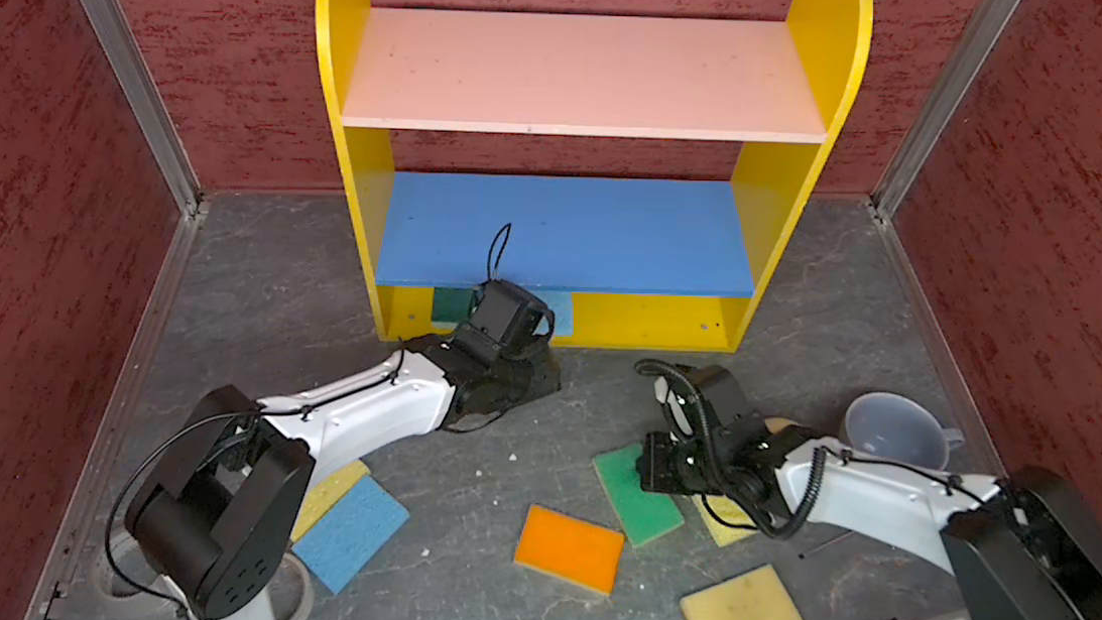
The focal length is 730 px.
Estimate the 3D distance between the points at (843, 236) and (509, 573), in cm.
76.5
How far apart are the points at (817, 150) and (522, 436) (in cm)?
50.1
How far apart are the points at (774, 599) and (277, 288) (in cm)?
78.6
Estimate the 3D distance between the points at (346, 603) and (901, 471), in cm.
59.6
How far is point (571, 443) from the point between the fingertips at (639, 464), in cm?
9.2
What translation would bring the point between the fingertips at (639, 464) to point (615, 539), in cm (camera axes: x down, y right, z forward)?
7.4, -3.9, -5.6
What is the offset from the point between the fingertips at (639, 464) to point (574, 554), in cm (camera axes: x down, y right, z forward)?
8.8, -8.9, -6.6
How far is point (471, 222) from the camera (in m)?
1.01
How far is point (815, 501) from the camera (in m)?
0.57
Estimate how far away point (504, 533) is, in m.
0.88
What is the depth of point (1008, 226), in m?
0.99
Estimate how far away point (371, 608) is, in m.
0.82
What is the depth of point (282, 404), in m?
0.52
